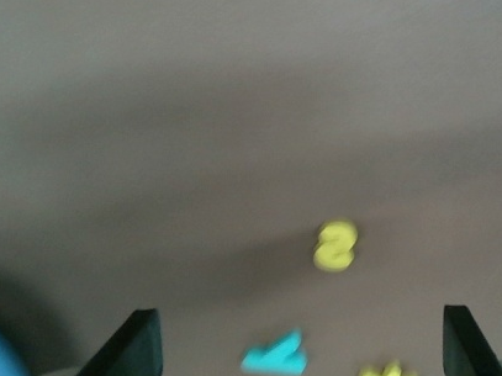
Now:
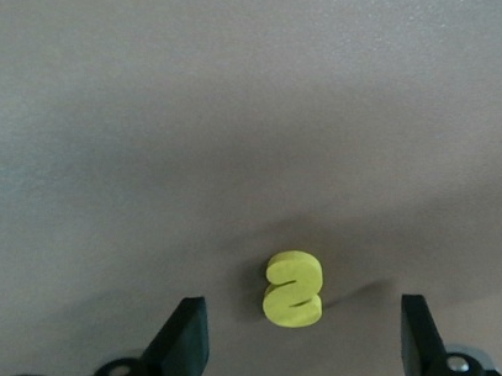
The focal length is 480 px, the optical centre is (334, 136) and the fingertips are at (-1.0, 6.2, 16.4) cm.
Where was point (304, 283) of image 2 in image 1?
[344, 239]
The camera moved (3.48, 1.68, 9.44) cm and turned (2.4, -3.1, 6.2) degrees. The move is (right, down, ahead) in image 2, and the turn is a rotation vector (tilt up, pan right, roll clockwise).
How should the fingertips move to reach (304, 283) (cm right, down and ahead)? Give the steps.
Same point in image 1: (344, 239)
Lens distortion: small
With the camera's turn undone = (344, 239) rotated by (-2.4, 3.1, -6.2) degrees = (383, 257)
Parallax in x = 383 - 304 = 79 px
Pixels from centre = 383 - 334 = 49 px
Depth = (focal length * move right - pixels from centre * move ahead) / parallax = (480 * 3.48 - 49 * 9.44) / 79 = (1670.4 - 462.56) / 79 = 1207.84 / 79 = 15.3 cm
Right of the camera = (x - centre x) * depth / focal length = (304 - 334) * 15.3 / 480 = -1.0 cm
Down from the camera = (y - centre y) * depth / focal length = (283 - 136) * 15.3 / 480 = 4.7 cm
Offset = (right, down, depth) - fingertips = (-1.0, 4.7, 15.3) - (-1.0, 6.2, 16.4) = (0.0, -1.5, -1.1) cm
Between the fingers? maybe
